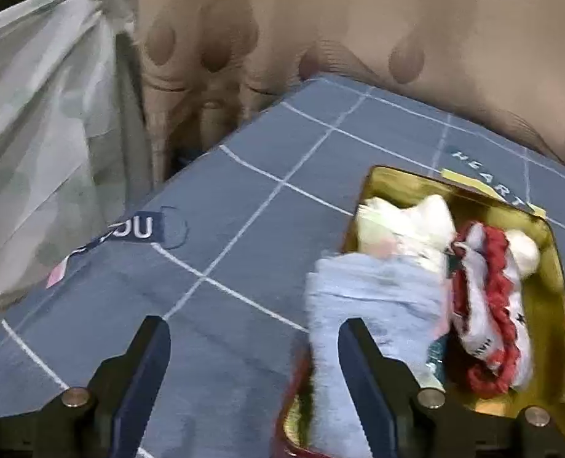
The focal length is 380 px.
Say the depth of the tray near (558, 290). I need it in cm.
23.0 centimetres
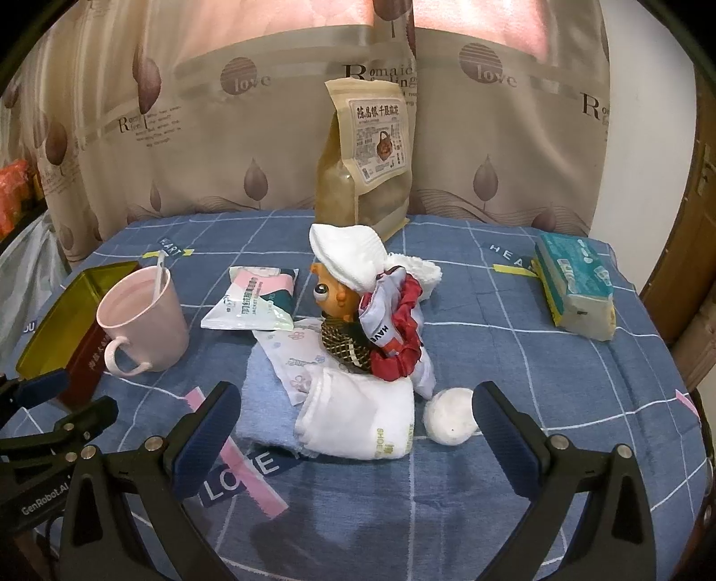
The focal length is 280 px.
Say the depth of the folded blue cloth near (264, 402). I need it in cm.
17.8 centimetres
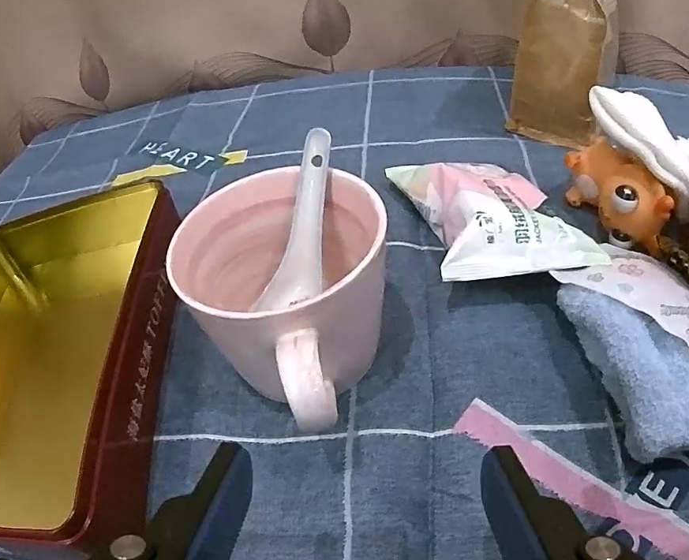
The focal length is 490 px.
Say the depth of the open tin near (3, 378). I need it in cm.
26.6 centimetres
